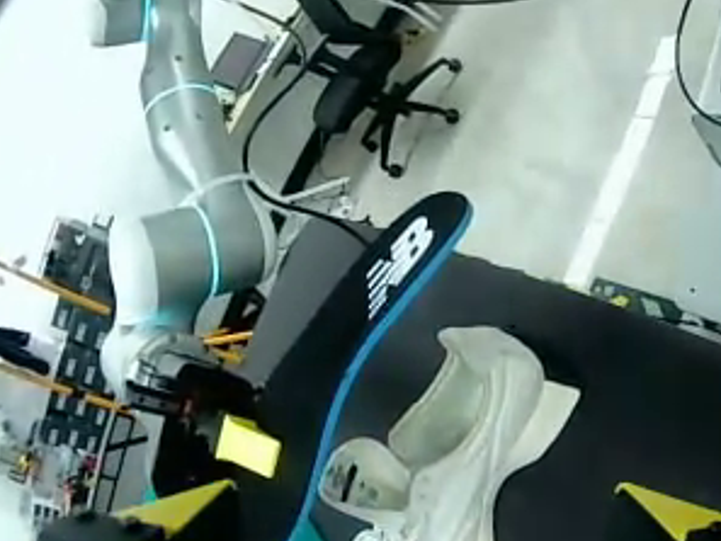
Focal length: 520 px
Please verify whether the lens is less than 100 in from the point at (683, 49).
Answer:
yes
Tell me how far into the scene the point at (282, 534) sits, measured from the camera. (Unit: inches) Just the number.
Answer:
9.2
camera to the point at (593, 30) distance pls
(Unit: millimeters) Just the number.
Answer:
1733
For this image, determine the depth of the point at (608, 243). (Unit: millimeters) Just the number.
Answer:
1323
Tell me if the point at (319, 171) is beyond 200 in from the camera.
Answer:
no
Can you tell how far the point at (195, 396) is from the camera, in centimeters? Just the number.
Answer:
32.8
